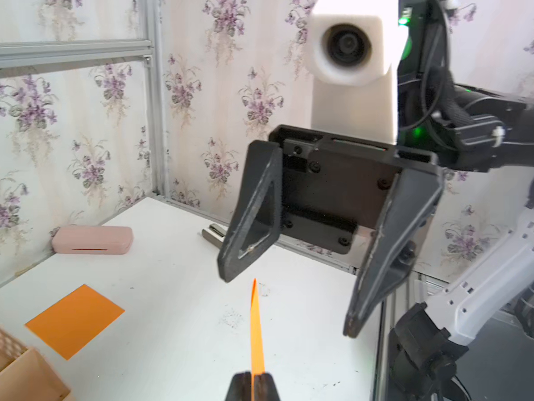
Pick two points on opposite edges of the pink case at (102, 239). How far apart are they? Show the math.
True span ≈ 17.4 cm
Endpoints: (52, 239), (132, 240)
Span in pixels = √((132 - 52)² + (240 - 239)²) = 80 px
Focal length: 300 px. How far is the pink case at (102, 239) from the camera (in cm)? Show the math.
Depth = focal length · true span / span in pixels = 300 · 17.4 / 80 = 65.2 cm
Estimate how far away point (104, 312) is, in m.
0.570
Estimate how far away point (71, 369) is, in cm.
47.8
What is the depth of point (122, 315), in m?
0.572
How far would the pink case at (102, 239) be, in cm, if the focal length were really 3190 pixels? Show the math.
Depth = focal length · true span / span in pixels = 3190 · 17.4 / 80 = 693.8 cm
